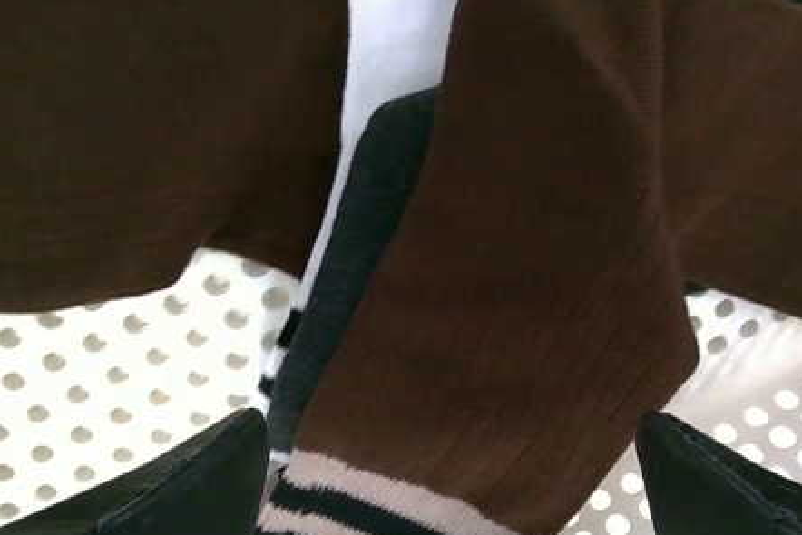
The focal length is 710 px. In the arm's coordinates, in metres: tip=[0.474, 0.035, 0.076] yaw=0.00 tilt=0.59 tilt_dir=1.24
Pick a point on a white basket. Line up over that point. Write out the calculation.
White basket: at (9, 412)
Spot straight below the gripper: (435, 385)
Gap right in the picture ≈ -0.109 m
Gap up in the picture ≈ -0.014 m
Picture right, in the arm's axes = (cos(yaw), sin(yaw)) = (cos(0.00), sin(0.00)) = (1.000, 0.000)
Picture up, in the arm's axes = (-sin(yaw), cos(yaw)) = (0.000, 1.000)
Move = gap right × picture right + gap up × picture up = -0.109 × (1.000, 0.000) + (-0.014) × (0.000, 1.000) = (-0.109, -0.014) m
Target = tip + move = (0.474, 0.035) + (-0.109, -0.014) = (0.365, 0.021) m
Distance to move = √((-0.109)² + (-0.014)²) = 0.110 m
Lined up already (within 0.02 m)? 0.110 ≥ 0.02, so no
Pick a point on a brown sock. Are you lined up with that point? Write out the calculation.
Brown sock: at (93, 122)
Spot straight below the gripper: (435, 385)
Gap right in the picture ≈ -0.075 m
Gap up in the picture ≈ 0.061 m
Picture right, in the arm's axes = (cos(yaw), sin(yaw)) = (cos(0.00), sin(0.00)) = (1.000, 0.000)
Picture up, in the arm's axes = (-sin(yaw), cos(yaw)) = (0.000, 1.000)
Move = gap right × picture right + gap up × picture up = -0.075 × (1.000, 0.000) + 0.061 × (0.000, 1.000) = (-0.075, 0.061) m
Target = tip + move = (0.474, 0.035) + (-0.075, 0.061) = (0.399, 0.096) m
Distance to move = √((-0.075)² + 0.061²) = 0.097 m
Lined up (within 0.02 m)? 0.097 ≥ 0.02, so no
